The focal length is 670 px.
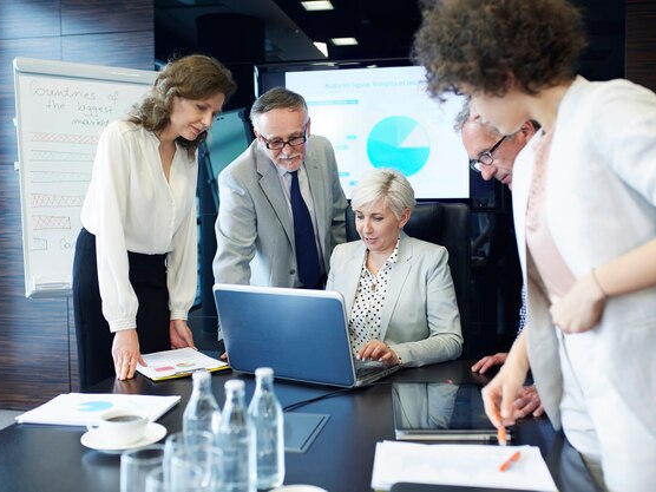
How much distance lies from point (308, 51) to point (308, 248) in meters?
1.64

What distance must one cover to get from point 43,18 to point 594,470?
12.5 ft

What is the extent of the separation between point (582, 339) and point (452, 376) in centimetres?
67

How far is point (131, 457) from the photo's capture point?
88 centimetres

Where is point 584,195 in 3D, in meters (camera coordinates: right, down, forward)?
(0.38, -0.08, 1.00)

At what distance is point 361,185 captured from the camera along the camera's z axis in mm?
2272

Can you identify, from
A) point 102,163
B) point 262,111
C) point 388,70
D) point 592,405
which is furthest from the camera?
point 388,70

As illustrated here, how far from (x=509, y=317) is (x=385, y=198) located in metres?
1.58

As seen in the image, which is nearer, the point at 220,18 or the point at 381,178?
the point at 381,178

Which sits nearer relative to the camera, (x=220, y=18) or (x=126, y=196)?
(x=126, y=196)

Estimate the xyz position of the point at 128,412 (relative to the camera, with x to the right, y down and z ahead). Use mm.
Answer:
(-376, 313, 1270)

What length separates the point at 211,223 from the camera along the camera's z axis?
12.5 ft

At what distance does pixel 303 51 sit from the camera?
12.3ft

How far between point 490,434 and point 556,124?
0.57m

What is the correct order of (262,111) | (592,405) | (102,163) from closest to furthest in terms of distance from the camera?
(592,405) < (102,163) < (262,111)

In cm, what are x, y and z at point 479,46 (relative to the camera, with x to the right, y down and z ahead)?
(23, -31, 103)

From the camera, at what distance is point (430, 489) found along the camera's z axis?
1002 mm

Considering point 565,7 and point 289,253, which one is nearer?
point 565,7

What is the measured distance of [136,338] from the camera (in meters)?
1.88

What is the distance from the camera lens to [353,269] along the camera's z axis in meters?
2.25

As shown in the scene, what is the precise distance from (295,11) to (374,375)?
267 cm

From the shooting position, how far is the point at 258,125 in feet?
7.70

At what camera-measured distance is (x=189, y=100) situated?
2.01m
